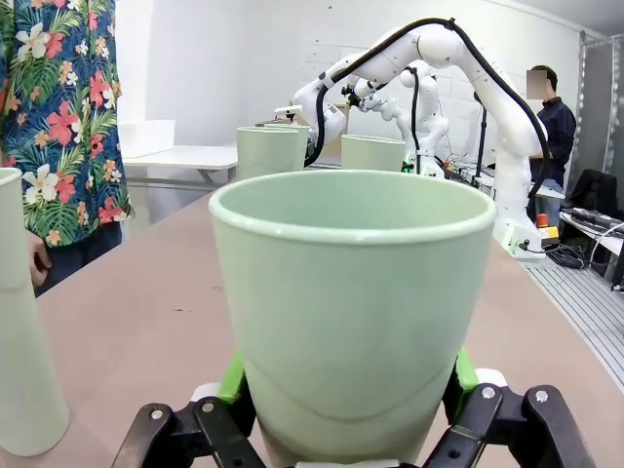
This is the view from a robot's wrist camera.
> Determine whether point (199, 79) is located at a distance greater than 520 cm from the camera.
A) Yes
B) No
B) No
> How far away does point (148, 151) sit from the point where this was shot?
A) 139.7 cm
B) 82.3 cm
A) 139.7 cm
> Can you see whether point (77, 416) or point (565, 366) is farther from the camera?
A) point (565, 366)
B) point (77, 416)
A) point (565, 366)
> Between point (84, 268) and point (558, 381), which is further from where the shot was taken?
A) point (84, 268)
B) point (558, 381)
A) point (84, 268)
